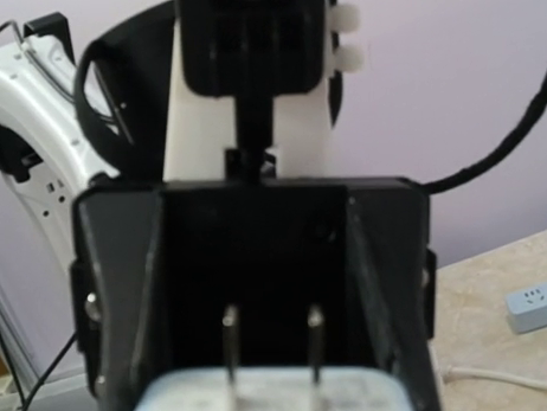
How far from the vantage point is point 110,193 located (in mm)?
145

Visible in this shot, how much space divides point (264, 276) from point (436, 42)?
0.659 meters

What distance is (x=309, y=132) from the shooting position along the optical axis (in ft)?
0.570

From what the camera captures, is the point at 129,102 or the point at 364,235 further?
the point at 129,102

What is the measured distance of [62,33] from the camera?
0.432 m

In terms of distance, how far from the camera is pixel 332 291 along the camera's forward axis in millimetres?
159

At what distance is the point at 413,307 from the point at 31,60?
35.9cm

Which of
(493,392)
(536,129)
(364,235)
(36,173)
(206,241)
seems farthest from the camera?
(536,129)

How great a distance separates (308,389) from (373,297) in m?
0.030

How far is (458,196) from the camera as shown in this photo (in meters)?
0.804

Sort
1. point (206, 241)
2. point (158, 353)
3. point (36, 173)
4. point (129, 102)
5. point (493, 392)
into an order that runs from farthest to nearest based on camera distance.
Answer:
point (493, 392), point (36, 173), point (129, 102), point (206, 241), point (158, 353)

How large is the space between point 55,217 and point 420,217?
41.2 centimetres

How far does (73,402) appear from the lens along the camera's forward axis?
763 mm

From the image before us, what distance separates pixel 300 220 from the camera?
15.3 centimetres

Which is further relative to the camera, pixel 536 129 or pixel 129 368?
pixel 536 129

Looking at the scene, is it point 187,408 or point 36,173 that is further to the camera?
point 36,173

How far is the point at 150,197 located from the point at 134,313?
42 millimetres

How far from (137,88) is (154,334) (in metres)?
0.138

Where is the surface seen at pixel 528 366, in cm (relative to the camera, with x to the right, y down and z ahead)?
(24.6, 15.7, 54.8)

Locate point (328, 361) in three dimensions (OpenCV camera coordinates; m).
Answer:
(0.015, 0.044, 0.166)

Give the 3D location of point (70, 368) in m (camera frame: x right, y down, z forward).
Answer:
(-0.287, 0.231, 0.819)

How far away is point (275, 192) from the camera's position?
5.95 inches

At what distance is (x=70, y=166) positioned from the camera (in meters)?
0.332
